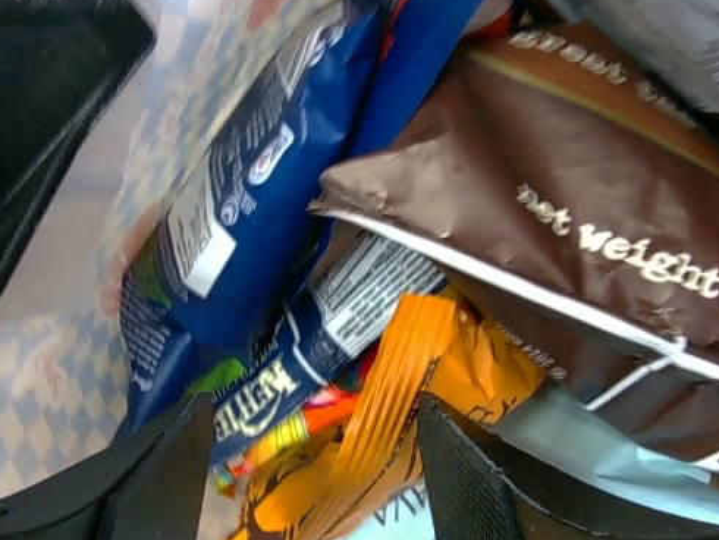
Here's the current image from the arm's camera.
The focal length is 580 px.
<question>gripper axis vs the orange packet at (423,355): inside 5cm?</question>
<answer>yes</answer>
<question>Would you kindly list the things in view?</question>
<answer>Blue, brown and orange packets, black gripper fingers, checked patterned surface</answer>
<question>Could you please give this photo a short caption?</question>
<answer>Gripper over a pile of snack packets</answer>
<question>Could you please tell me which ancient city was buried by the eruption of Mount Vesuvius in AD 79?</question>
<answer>Pompeii was buried by that eruption, as was nearby Herculaneum.</answer>
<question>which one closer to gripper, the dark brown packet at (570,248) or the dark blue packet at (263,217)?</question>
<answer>the dark blue packet</answer>
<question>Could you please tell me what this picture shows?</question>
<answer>A close-up view shows black gripper fingers around an orange packet, with shiny brown and blue packets heaped beside a checked patterned surface.</answer>
